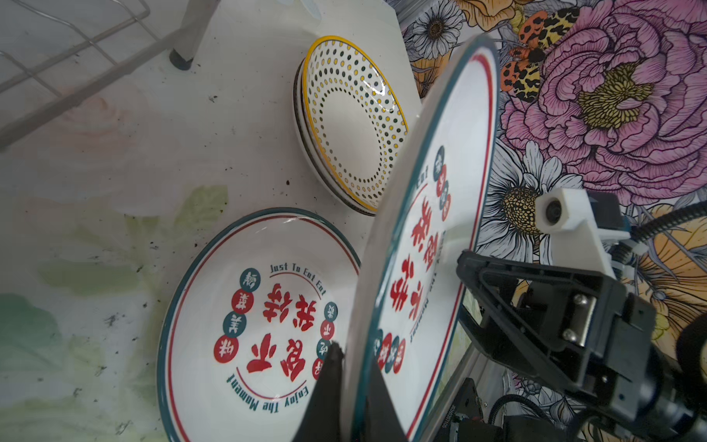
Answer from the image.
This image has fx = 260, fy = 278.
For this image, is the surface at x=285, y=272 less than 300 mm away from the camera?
yes
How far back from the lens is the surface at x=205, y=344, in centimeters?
18.8 cm
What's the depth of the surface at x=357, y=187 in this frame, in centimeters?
31.1 cm
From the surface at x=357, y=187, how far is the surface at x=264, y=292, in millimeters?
150 mm
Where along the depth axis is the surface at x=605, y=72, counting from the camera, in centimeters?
45.6 cm
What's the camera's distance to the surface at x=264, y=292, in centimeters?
22.7 cm
